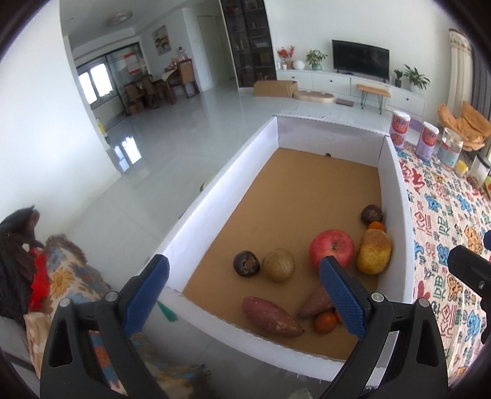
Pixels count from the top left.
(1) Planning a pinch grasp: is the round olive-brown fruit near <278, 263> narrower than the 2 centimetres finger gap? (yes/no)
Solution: No.
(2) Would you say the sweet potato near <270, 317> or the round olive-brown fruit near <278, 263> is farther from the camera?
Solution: The round olive-brown fruit.
